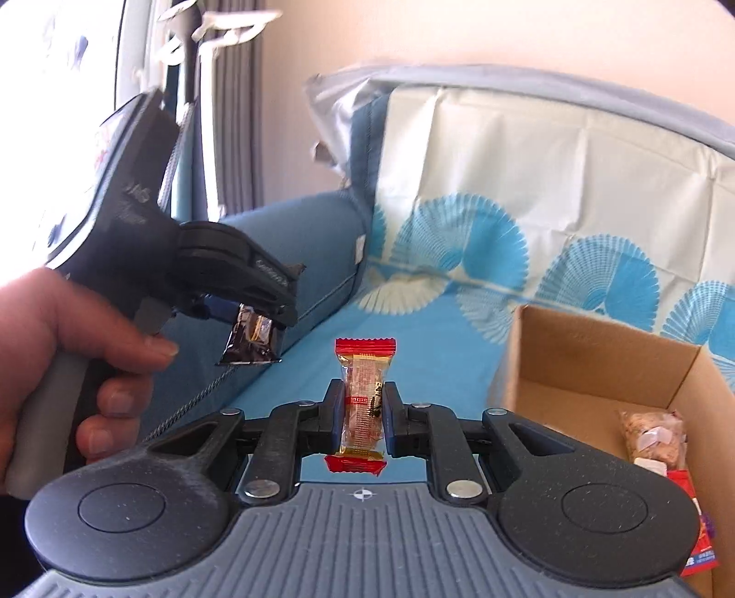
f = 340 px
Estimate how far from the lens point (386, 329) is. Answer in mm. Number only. 539
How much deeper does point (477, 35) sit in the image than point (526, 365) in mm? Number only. 212
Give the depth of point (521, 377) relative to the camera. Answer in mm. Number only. 394
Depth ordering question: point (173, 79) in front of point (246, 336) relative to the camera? No.
